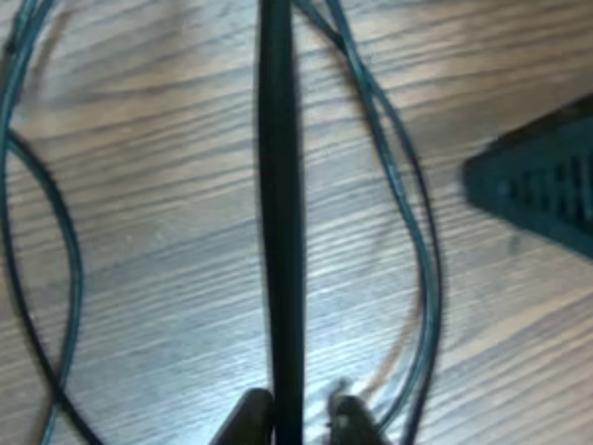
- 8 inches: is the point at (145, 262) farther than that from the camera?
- Yes
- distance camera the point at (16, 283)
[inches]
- 10.9 inches
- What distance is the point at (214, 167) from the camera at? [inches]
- 10.9 inches
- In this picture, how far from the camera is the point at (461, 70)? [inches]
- 11.2 inches
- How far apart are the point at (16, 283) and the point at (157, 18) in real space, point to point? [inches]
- 5.0 inches
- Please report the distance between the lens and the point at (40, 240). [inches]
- 10.8 inches
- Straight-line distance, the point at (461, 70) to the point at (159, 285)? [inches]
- 6.5 inches
